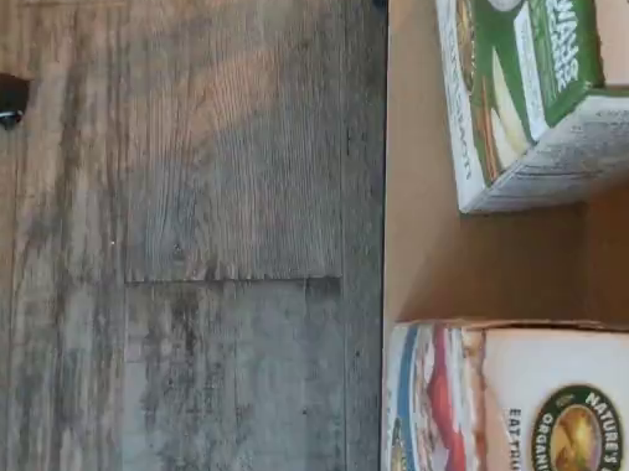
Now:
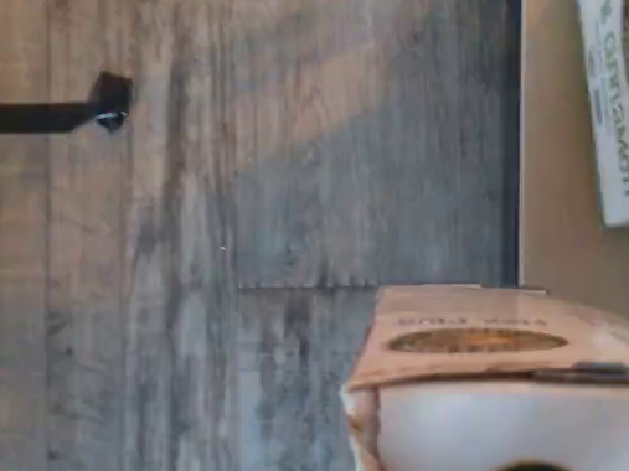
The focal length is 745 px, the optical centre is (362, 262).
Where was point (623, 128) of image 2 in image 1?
[461, 116]
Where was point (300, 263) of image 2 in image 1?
[189, 257]
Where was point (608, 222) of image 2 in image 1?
[461, 208]
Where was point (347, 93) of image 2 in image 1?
[239, 95]
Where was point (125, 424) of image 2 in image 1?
[10, 416]
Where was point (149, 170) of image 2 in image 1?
[42, 166]
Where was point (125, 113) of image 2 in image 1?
[22, 112]
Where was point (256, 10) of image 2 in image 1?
[152, 15]
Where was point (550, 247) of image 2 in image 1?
[411, 234]
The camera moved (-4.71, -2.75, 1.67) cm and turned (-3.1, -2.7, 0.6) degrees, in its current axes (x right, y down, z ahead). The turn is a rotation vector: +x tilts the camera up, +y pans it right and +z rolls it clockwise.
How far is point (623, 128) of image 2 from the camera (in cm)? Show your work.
Match in image 1: (461, 116)
Lens distortion: small
With the camera's turn undone = (461, 116) rotated by (3.1, 2.7, -0.6) degrees = (497, 71)
Shift in x = 497 − 623 = -126 px
Pixels from centre = 497 − 362 = 135 px
Depth = (focal length × move right − pixels from centre × move ahead) / shift = (745 × (-4.71) − 135 × 1.67) / (-126) = (-3508.95 − 225.45) / (-126) = -3734.4 / (-126) = 29.6 cm
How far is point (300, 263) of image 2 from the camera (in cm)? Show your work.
Match in image 1: (189, 257)
Lens distortion: small
With the camera's turn undone = (189, 257) rotated by (3.1, 2.7, -0.6) degrees = (225, 218)
Shift in x = 225 − 300 = -75 px
Pixels from centre = 225 − 362 = -137 px
Depth = (focal length × move right − pixels from centre × move ahead) / shift = (745 × (-4.71) − (-137) × 1.67) / (-75) = (-3508.95 − (-228.79)) / (-75) = -3280.16 / (-75) = 43.7 cm
